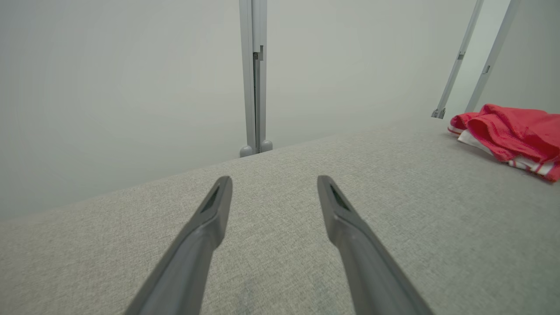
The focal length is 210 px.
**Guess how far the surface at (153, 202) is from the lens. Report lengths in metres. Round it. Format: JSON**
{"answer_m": 0.23}

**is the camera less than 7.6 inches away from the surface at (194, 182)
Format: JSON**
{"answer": false}

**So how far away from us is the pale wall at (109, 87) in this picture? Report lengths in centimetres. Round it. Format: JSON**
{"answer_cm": 41}

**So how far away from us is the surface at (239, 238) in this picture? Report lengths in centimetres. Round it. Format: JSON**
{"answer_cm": 18}

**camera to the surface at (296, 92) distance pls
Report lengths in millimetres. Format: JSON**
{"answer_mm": 645}

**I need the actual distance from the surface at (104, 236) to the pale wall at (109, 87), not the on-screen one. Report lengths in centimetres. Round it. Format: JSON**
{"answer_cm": 36}

